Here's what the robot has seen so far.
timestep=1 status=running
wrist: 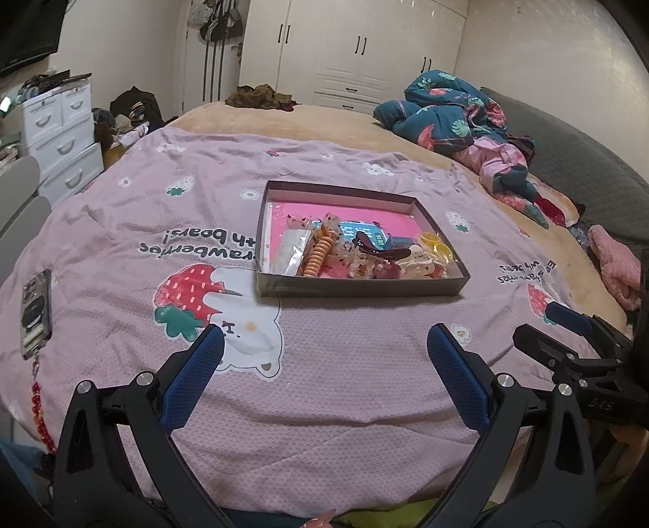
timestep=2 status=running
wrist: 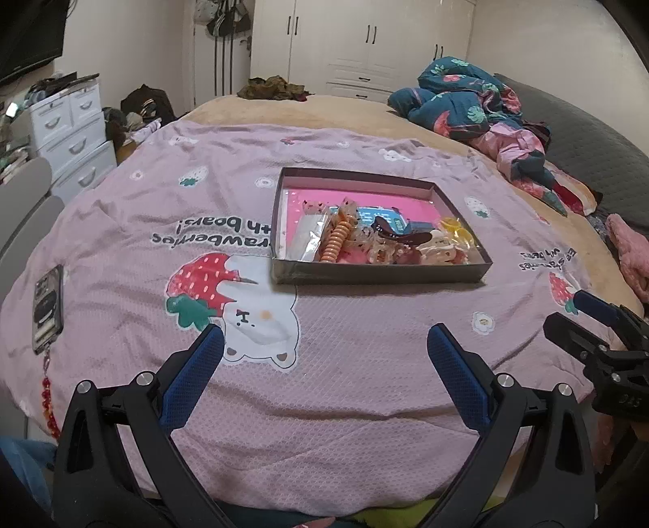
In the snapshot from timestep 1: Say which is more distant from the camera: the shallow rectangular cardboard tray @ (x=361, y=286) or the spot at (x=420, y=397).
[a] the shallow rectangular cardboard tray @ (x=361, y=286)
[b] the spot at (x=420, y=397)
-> a
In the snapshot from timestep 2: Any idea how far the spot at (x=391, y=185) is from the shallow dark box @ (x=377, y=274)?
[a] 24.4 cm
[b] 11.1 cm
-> a
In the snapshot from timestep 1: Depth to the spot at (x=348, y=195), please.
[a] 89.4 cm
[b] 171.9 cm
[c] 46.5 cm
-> c
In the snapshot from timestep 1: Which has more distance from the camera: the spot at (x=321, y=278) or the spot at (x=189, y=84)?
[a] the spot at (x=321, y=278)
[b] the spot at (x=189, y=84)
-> b
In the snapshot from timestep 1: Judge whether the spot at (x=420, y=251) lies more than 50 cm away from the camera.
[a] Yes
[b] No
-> b
